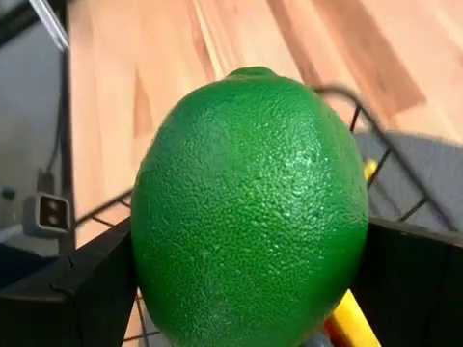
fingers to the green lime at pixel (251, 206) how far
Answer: 39 millimetres
